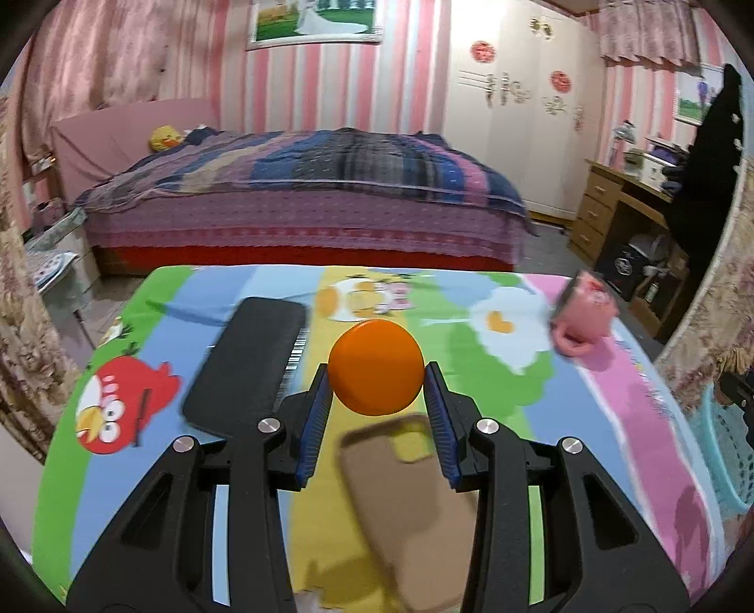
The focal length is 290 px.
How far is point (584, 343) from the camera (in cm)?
27.8
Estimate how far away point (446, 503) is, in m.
0.157
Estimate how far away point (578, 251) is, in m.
1.825
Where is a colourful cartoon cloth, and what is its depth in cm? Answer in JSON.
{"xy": [483, 324], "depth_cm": 31.0}
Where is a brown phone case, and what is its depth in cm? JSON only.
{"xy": [417, 524], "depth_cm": 14.5}
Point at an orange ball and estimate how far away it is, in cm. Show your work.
Position in the image: (375, 367)
Endpoints: (376, 319), (376, 415)
Span in the image = 415 - 319 = 96 px
Physical span ≈ 3.8 cm
Distance from the camera = focal length × physical span / span in the image = 290 × 3.8 / 96 = 11.5 cm
